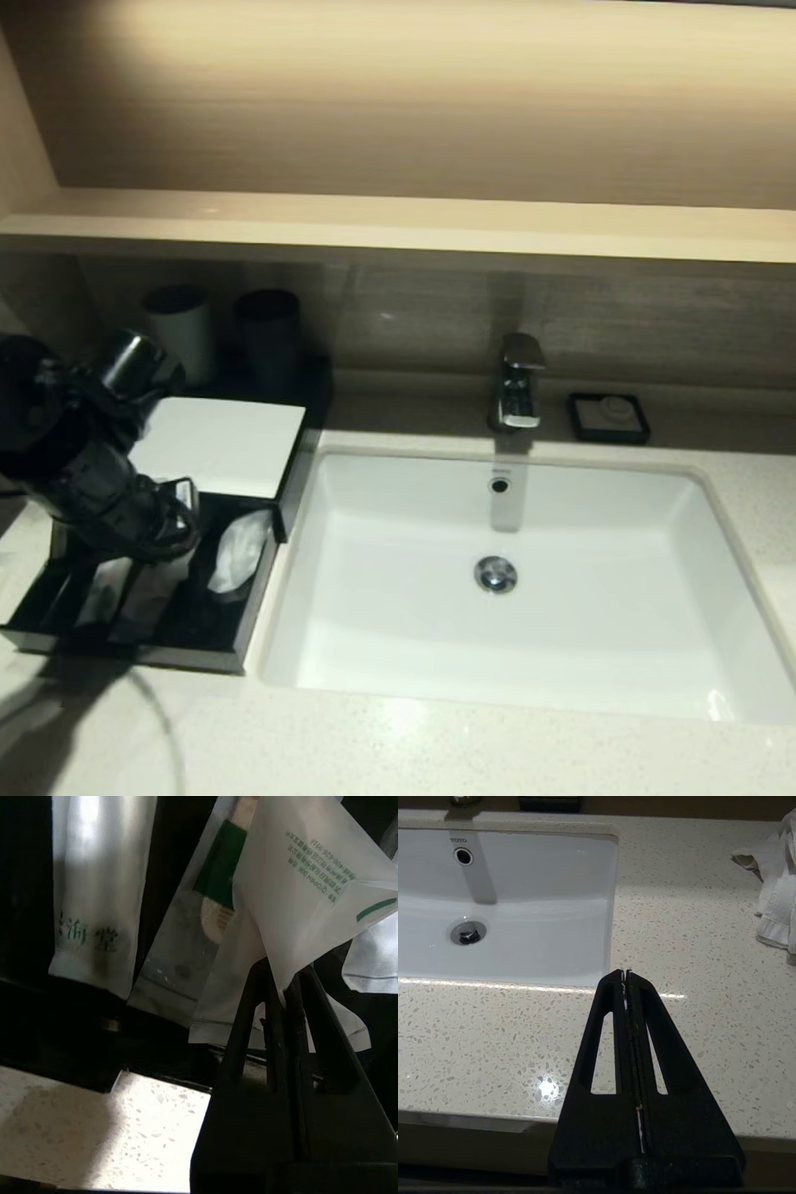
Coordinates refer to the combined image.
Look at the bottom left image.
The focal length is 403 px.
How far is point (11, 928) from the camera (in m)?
0.162
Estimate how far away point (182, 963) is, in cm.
16.7
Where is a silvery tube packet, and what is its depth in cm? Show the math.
Pixel: (97, 878)
Opposite edges: (53, 879), (145, 880)
Apparent size = √((145 - 53)² + (880 - 879)²) = 92 px
Actual size ≈ 3.3 cm
Distance from the camera = focal length · actual size / apparent size = 403 · 3.3 / 92 = 14.5 cm
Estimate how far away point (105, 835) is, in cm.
13.3
